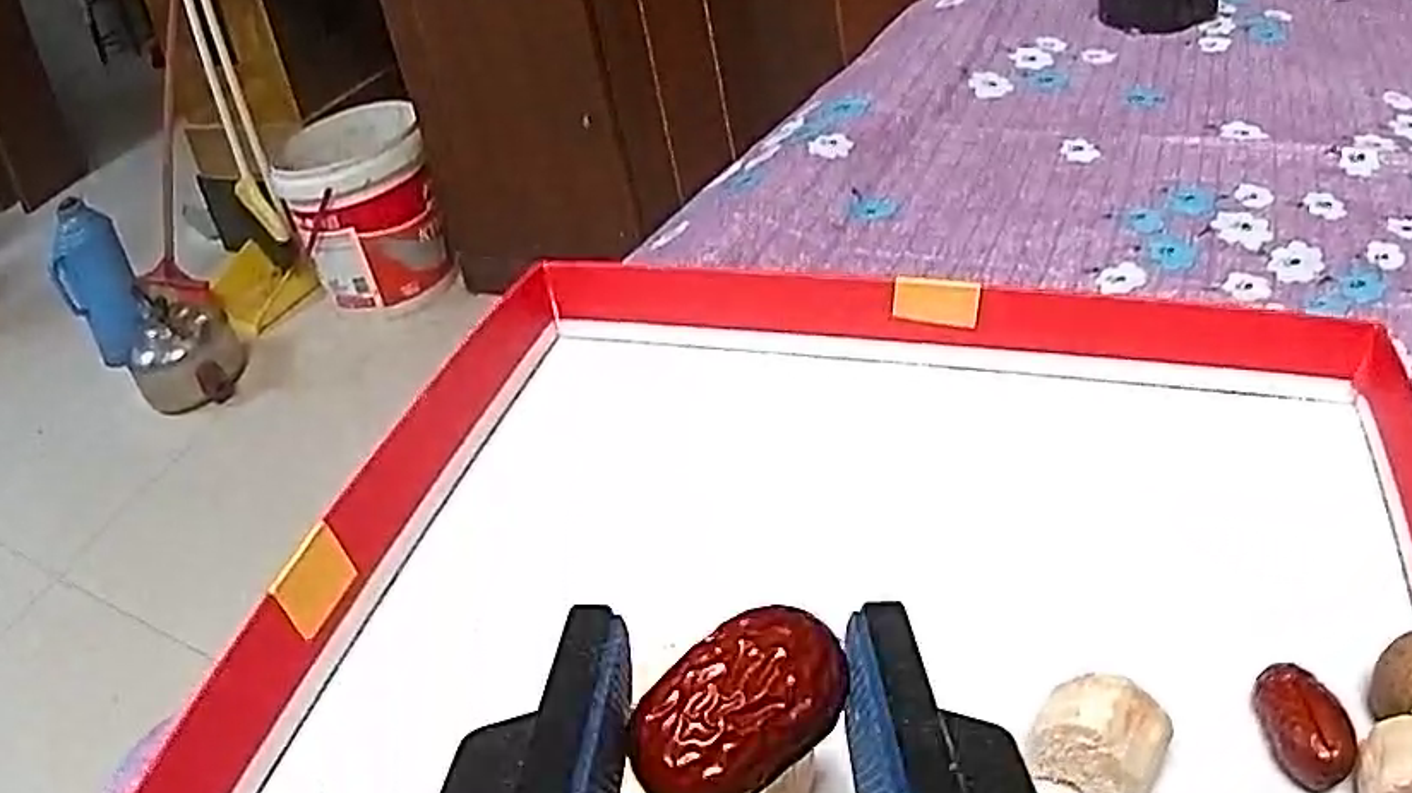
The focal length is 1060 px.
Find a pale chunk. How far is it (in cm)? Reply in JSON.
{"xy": [1104, 735], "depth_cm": 17.2}
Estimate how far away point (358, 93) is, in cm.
211.8
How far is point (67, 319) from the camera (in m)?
2.262
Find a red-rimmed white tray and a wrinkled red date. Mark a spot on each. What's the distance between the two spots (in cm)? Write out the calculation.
Red-rimmed white tray: pixel (1171, 495), depth ~ 25.0 cm
Wrinkled red date: pixel (751, 696), depth ~ 10.8 cm
Offset in the image plane ~ 10.9 cm
Depth offset = 25.0 - 10.8 = 14.2 cm
Total distance = sqrt(offset in the image plane**2 + depth offset**2) = sqrt(10.9**2 + 14.2**2) = 17.9 cm
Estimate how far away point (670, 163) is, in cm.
167.0
